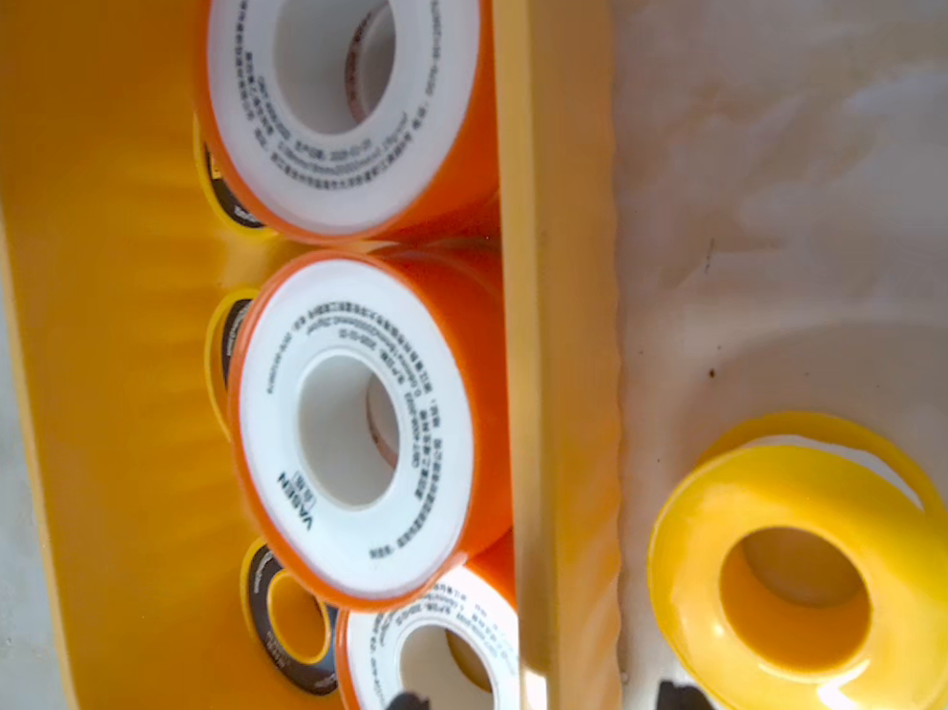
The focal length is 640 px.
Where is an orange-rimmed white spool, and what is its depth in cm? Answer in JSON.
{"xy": [416, 343], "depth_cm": 12.5}
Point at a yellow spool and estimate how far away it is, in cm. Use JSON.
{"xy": [836, 669], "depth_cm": 12.2}
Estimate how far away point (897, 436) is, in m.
0.133
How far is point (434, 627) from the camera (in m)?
0.173
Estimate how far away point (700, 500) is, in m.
0.128
